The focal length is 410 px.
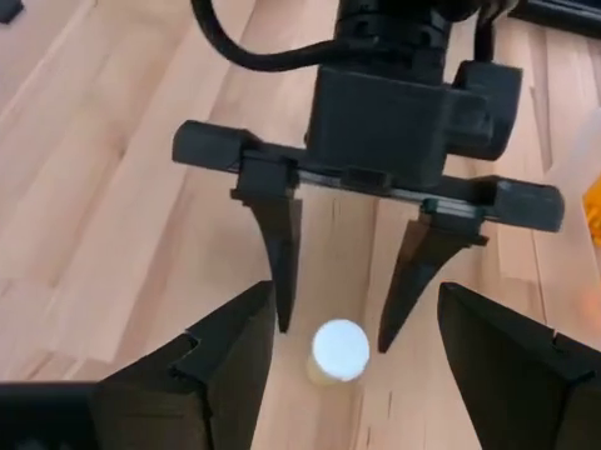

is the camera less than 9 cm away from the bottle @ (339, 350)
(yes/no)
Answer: no
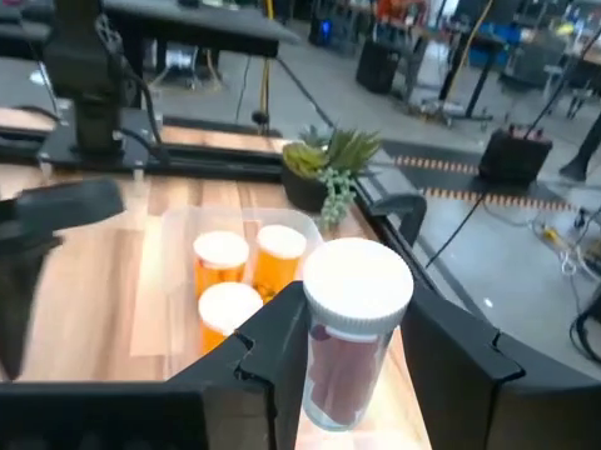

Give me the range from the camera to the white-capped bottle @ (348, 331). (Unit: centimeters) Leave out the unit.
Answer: 9.2
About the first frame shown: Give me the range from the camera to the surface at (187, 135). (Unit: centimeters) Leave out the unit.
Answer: 18.6
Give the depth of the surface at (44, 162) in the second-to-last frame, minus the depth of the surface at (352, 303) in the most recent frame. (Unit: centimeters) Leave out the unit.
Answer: 19.1
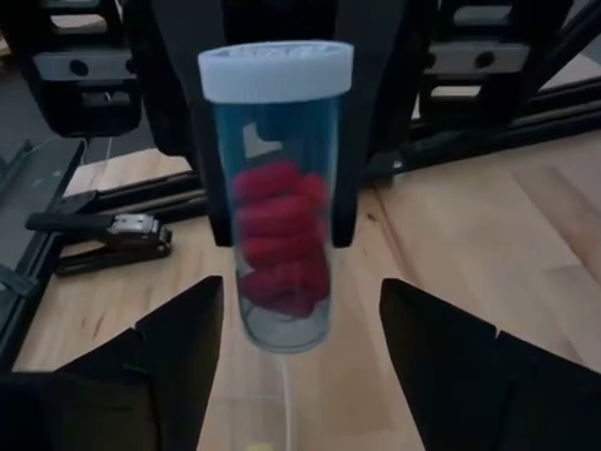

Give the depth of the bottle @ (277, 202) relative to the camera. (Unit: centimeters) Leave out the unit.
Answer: 7.9
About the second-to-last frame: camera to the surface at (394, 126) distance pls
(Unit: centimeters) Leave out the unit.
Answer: 379.0
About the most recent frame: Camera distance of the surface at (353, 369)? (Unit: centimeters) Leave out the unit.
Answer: 31.9
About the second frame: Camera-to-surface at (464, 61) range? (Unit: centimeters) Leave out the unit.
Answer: 412.6
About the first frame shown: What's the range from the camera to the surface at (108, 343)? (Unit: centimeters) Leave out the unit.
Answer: 23.3
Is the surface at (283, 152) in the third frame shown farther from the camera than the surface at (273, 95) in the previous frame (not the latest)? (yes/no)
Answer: no
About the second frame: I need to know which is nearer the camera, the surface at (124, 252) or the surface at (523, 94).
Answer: surface at (124, 252)
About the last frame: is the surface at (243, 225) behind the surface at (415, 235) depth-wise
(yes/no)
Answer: no
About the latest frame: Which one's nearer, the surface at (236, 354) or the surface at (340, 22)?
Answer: surface at (340, 22)
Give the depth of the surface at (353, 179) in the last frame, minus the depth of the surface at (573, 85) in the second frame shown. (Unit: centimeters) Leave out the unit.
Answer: -485.0
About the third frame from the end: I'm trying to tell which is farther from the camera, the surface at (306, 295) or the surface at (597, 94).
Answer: surface at (597, 94)
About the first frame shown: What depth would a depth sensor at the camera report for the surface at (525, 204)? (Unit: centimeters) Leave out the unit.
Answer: 17.2
